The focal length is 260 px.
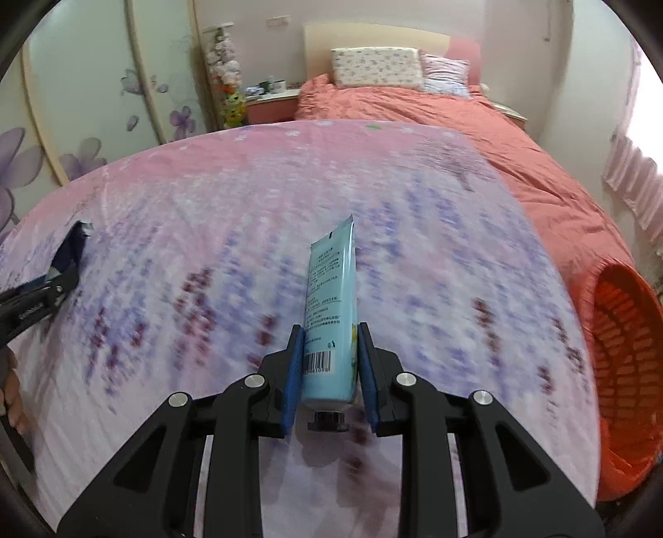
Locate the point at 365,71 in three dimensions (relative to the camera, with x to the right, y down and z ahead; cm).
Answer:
(24.3, -141.9, 141.8)

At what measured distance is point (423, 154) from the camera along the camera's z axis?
0.870 feet

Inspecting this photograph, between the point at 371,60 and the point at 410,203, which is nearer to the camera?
the point at 410,203

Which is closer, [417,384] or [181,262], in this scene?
[417,384]

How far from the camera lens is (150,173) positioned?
285 millimetres

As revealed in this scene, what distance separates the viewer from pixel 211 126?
183.4cm

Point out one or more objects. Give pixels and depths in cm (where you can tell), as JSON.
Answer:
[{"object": "orange basket", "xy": [622, 352]}, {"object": "light blue tube", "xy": [332, 306], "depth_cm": 11.6}]

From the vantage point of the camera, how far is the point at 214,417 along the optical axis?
0.061 m

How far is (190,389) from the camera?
0.113m

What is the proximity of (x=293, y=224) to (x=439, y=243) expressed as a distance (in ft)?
0.359

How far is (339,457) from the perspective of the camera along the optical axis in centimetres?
9.3

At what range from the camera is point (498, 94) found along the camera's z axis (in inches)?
64.01

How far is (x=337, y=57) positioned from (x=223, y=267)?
1.952 meters

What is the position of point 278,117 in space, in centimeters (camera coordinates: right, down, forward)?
(-39.7, -112.8, 163.0)

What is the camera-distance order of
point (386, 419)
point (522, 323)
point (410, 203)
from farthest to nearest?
point (410, 203), point (522, 323), point (386, 419)

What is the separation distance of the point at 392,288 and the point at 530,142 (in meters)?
1.627

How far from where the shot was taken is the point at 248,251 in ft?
0.572

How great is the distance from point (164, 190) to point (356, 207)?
225 mm
